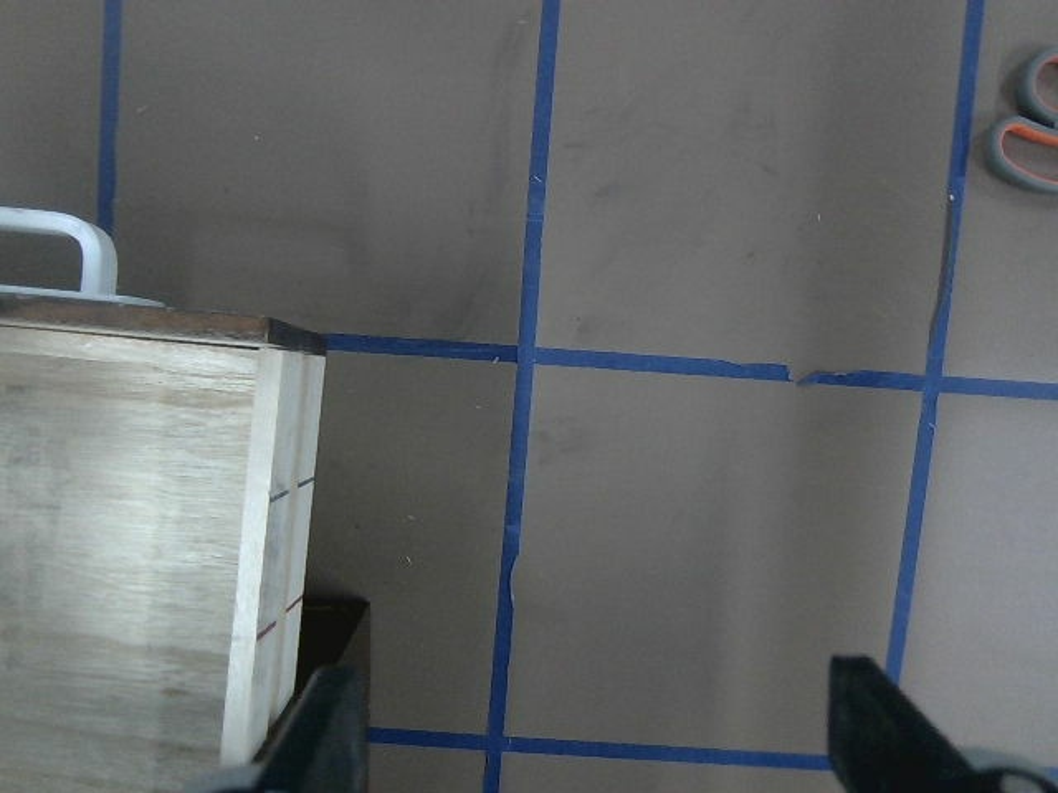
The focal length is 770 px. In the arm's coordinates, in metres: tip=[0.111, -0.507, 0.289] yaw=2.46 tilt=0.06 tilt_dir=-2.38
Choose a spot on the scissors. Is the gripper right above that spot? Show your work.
Scissors: pixel (1030, 81)
Spot straight below the gripper: (553, 477)
Gap right in the picture ~ 0.266 m
Gap up in the picture ~ 0.218 m
Picture right, in the arm's axes = (cos(yaw), sin(yaw)) = (cos(2.46), sin(2.46)) = (-0.777, 0.630)
Picture up, in the arm's axes = (-sin(yaw), cos(yaw)) = (-0.630, -0.777)
Move = gap right * picture right + gap up * picture up = 0.266 * (-0.777, 0.630) + 0.218 * (-0.630, -0.777) = (-0.344, -0.002) m
New position = tip + move = (0.111, -0.507) + (-0.344, -0.002) = (-0.233, -0.509) m
Distance to move = sqrt((-0.344)**2 + (-0.002)**2) = 0.344 m
Lined up (within 0.02 m)? 0.344 >= 0.02, so no
